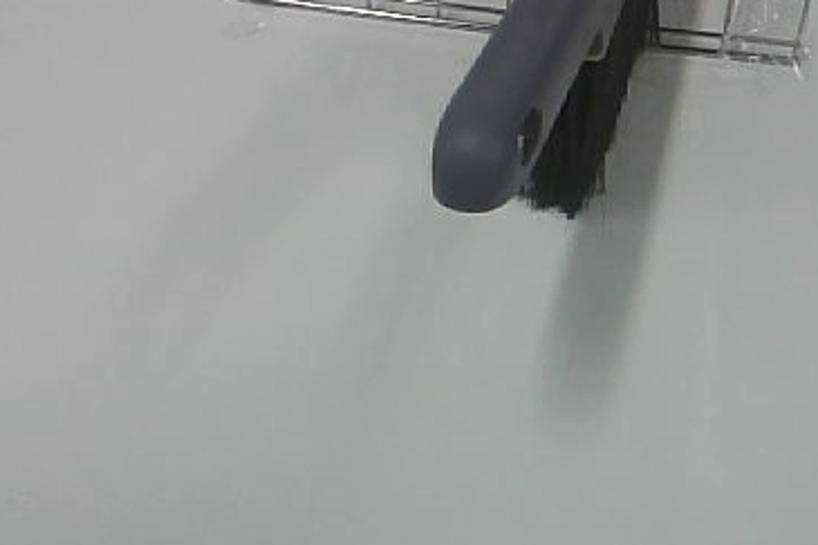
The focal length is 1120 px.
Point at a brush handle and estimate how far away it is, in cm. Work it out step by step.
Location: (561, 19)
Endpoints: (505, 13), (584, 60)
Size in the image = √((584 - 505)² + (60 - 13)²) = 92 px
Real size ≈ 3.2 cm
Distance from the camera = focal length × real size / size in the image = 1120 × 3.2 / 92 = 39.0 cm
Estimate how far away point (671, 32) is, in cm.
57.9
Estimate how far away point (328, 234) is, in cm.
48.2
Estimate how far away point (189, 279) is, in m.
0.464
